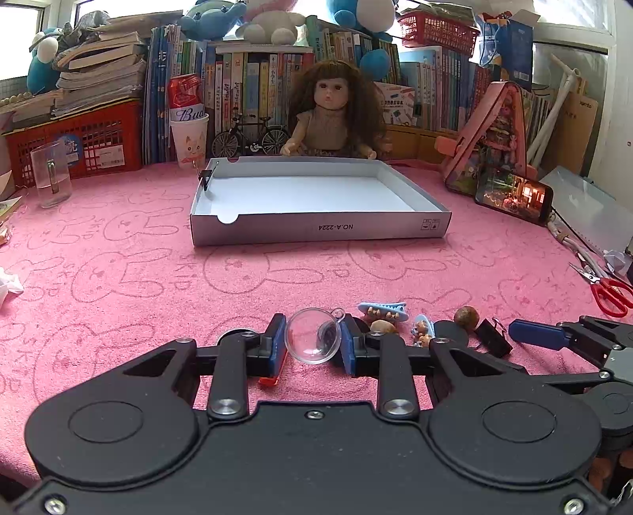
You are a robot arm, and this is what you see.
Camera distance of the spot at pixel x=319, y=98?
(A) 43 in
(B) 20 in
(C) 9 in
B
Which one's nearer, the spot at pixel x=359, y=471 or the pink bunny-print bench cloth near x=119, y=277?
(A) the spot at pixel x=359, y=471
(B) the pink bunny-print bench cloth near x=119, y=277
A
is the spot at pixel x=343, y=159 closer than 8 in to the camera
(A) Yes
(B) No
B
